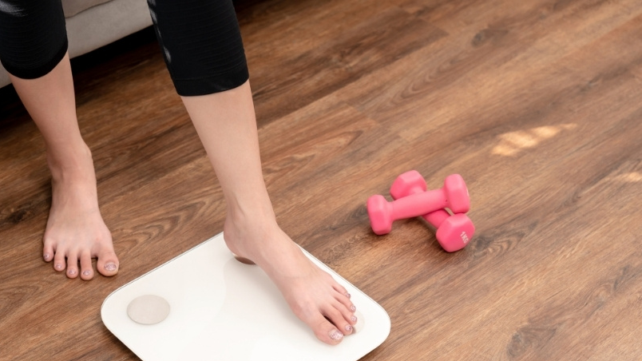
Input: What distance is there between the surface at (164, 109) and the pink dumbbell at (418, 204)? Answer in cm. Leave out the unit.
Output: 53.8
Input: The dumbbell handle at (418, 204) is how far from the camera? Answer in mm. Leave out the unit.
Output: 1907
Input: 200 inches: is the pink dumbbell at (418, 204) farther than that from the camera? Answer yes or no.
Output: no
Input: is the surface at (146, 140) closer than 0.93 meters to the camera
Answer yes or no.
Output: no
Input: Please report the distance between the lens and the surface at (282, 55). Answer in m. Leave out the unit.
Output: 2.349
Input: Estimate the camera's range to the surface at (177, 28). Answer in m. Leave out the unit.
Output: 1.610
